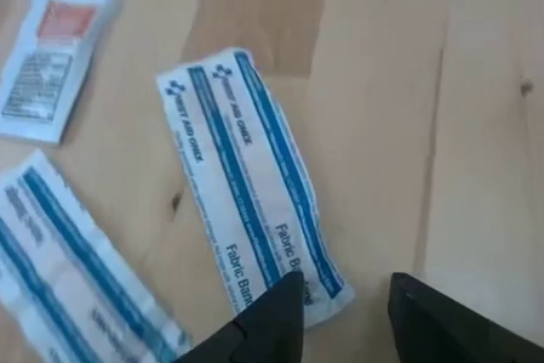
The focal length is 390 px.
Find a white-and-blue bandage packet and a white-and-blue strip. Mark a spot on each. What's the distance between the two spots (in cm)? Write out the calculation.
White-and-blue bandage packet: at (244, 168), depth ≈ 10.6 cm
White-and-blue strip: at (330, 279), depth ≈ 9.7 cm
Offset in the image plane ≈ 3.6 cm
Depth offset = 10.6 - 9.7 = 0.9 cm
Straight-line distance = √(offset in the image plane² + depth offset²) = √(3.6² + 0.9²) = 3.7 cm
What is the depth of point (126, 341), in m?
0.096
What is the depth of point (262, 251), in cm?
10.0
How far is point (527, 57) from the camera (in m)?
0.109
